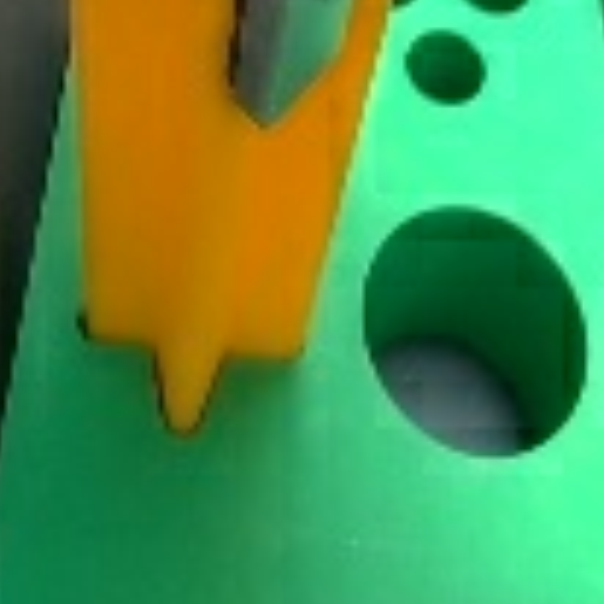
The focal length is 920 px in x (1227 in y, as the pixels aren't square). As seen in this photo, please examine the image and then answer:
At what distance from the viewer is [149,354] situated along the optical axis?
0.222m

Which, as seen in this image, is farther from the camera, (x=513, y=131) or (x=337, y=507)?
(x=513, y=131)

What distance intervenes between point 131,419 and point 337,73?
0.091 meters

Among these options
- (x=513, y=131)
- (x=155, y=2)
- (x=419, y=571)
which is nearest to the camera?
(x=155, y=2)

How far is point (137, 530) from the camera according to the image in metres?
0.207

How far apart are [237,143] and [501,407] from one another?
0.138m

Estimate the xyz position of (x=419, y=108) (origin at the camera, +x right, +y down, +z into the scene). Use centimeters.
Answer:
(3.2, -4.0, 26.1)

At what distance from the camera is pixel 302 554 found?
0.209 m

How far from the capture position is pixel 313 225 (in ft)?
0.596

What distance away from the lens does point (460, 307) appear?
0.897 feet

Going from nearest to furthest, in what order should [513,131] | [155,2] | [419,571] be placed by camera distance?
[155,2] < [419,571] < [513,131]

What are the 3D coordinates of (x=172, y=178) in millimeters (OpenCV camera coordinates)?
(-24, -17, 168)

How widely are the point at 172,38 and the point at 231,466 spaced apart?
0.091 m

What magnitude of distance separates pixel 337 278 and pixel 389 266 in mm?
21

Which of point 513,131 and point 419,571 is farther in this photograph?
point 513,131

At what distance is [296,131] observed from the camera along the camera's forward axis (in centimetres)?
16.4

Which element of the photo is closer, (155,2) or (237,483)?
(155,2)

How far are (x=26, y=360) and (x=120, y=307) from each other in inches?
1.36

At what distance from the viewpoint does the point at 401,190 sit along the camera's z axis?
249 millimetres

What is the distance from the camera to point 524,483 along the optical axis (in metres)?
0.219

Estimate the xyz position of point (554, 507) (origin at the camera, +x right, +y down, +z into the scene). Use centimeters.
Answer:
(5.3, 3.3, 21.8)

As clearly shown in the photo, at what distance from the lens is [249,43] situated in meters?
0.139
